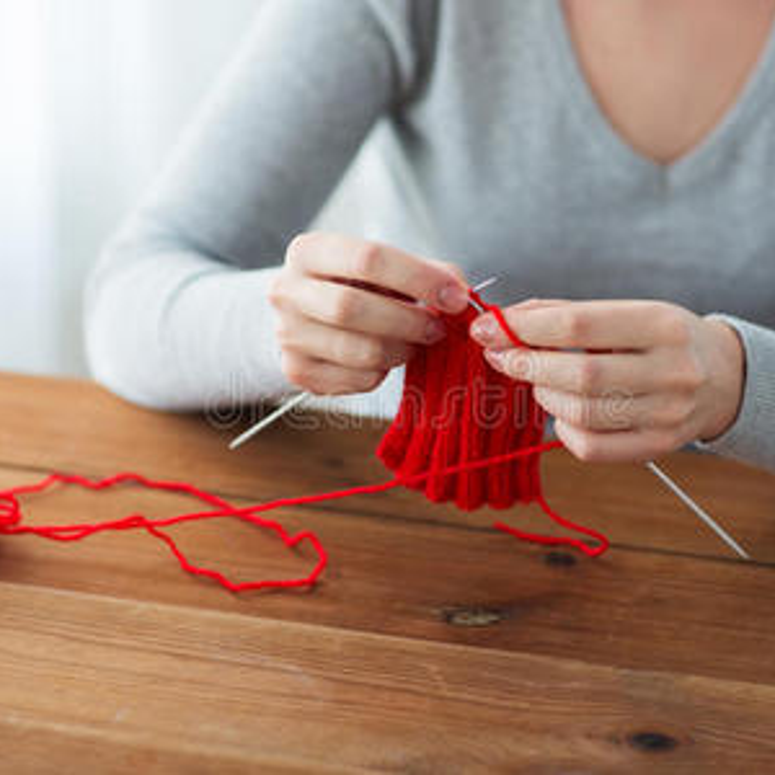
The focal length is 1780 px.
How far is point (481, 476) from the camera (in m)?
0.919
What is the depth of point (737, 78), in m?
1.168
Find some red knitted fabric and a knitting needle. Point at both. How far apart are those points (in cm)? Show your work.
Red knitted fabric: pixel (463, 424), depth ≈ 92.0 cm
Knitting needle: pixel (662, 476), depth ≈ 94.0 cm
Difference across the image ≈ 10.9 cm
Depth difference = 94.0 − 92.0 = 2.0 cm
Distance = √(difference across the image² + depth difference²) = √(10.9² + 2.0²) = 11.1 cm
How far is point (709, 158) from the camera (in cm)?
115.6
